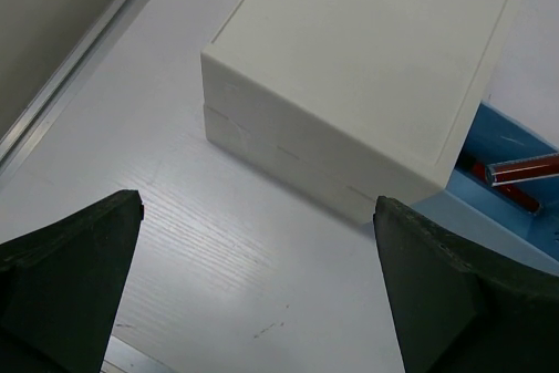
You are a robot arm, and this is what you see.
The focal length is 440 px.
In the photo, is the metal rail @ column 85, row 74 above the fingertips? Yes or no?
Yes.
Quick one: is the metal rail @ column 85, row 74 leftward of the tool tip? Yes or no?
Yes
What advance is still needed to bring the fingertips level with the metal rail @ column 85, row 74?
The metal rail @ column 85, row 74 is 24.7 centimeters ahead.
